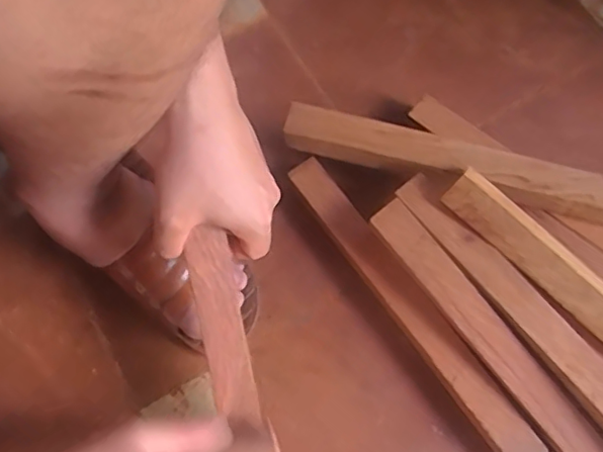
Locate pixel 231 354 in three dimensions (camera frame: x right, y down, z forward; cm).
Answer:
(-5.1, 9.7, 42.5)

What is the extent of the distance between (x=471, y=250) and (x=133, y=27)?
341mm

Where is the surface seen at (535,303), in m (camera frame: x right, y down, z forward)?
(0.198, 0.066, 0.456)

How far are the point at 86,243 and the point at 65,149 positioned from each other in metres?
0.15

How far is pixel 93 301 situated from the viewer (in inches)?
21.68

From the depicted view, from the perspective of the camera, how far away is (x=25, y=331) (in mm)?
549

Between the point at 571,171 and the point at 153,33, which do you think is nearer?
the point at 153,33

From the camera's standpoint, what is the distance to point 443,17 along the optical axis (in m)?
0.62

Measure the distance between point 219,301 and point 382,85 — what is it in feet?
1.01

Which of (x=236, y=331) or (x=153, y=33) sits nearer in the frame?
(x=153, y=33)

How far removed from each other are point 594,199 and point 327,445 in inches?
12.69

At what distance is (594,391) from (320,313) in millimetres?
244

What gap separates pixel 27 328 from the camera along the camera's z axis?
54.9cm

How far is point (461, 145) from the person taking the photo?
0.51 meters

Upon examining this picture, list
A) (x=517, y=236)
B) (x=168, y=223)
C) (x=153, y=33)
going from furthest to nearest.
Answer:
(x=517, y=236)
(x=168, y=223)
(x=153, y=33)

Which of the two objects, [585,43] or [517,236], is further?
[585,43]

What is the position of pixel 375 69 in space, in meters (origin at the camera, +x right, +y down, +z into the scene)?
(0.082, -0.167, 0.612)

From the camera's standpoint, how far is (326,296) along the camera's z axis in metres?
0.53

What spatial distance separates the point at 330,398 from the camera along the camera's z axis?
50.0cm

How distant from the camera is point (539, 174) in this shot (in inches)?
19.16

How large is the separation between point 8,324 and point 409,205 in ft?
1.26

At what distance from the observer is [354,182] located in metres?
0.55

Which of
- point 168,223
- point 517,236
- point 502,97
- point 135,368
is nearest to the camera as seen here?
point 168,223
